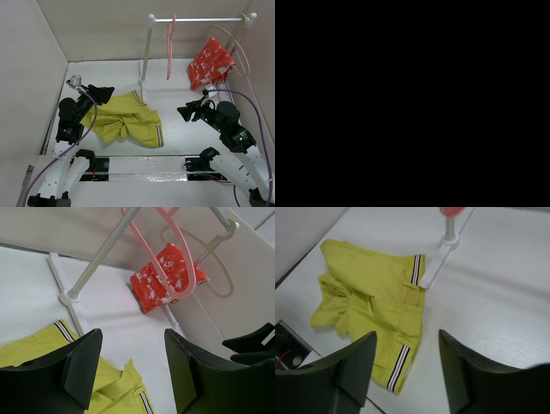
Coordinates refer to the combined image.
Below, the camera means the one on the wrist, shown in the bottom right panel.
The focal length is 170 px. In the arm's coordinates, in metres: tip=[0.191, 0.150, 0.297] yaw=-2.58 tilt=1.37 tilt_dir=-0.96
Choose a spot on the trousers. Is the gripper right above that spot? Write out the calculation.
Trousers: pixel (408, 338)
Going straight down, the gripper lands at: (442, 374)
Error right in the image ≈ -0.065 m
Error up in the image ≈ 0.077 m
Image right, in the arm's axes = (cos(yaw), sin(yaw)) = (cos(-2.58), sin(-2.58)) = (-0.846, -0.533)
Image up, in the arm's axes = (-sin(yaw), cos(yaw)) = (0.533, -0.846)
Move = error right × image right + error up × image up = -0.065 × (-0.846, -0.533) + 0.077 × (0.533, -0.846) = (0.096, -0.030) m
Target = tip + move = (0.191, 0.150) + (0.096, -0.030) = (0.287, 0.120) m
Length of the move = √(0.096² + (-0.030)²) = 0.101 m
Lined up (within 0.02 m)? 0.101 ≥ 0.02, so no
